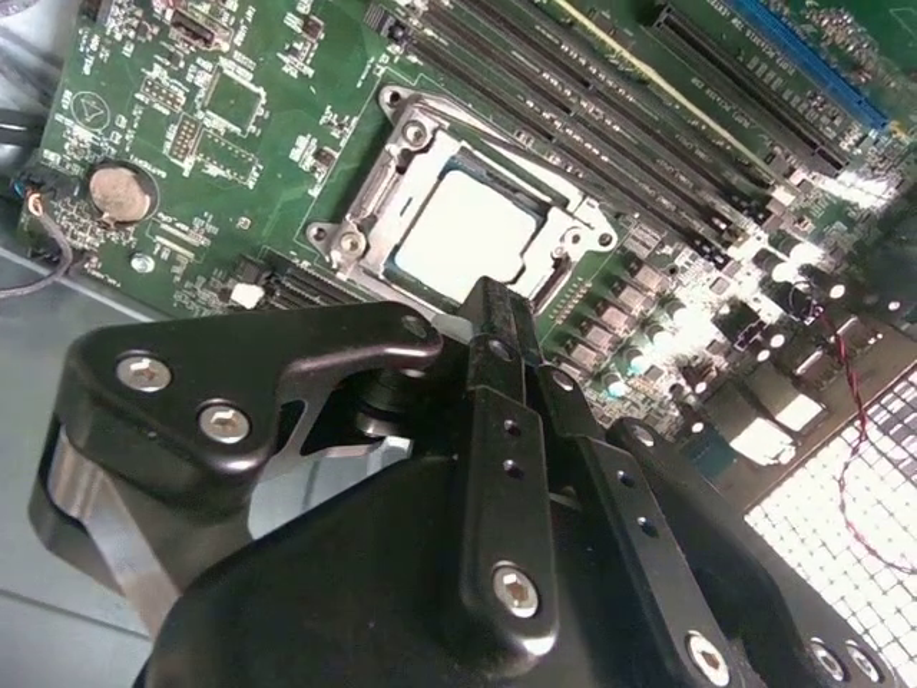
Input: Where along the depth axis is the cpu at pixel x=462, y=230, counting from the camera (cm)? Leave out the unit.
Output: 21.0
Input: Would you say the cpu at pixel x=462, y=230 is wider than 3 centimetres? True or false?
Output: true
